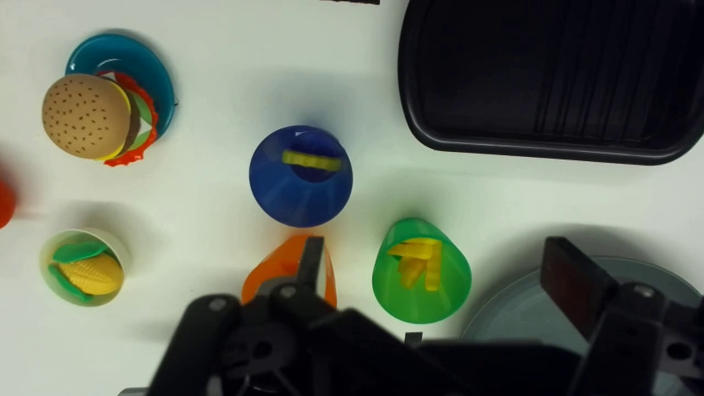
Operator: Of the plate at pixel (516, 313) and the spot at pixel (80, 61), which lies nearer to the camera?
A) the spot at pixel (80, 61) B) the plate at pixel (516, 313)
Robot: A
Operator: Looking at this photo, what's the depth of the spot at pixel (83, 142)?
A) 31.0 cm B) 14.1 cm
Robot: A
Operator: How far away does the spot at pixel (654, 370) sit from the point where this was shot?
A) 8.0 cm B) 18.1 cm C) 12.0 cm
Robot: A
Operator: I need to know: is the spot at pixel (86, 77) over 19 cm from the camera?
A) No B) Yes
Robot: B
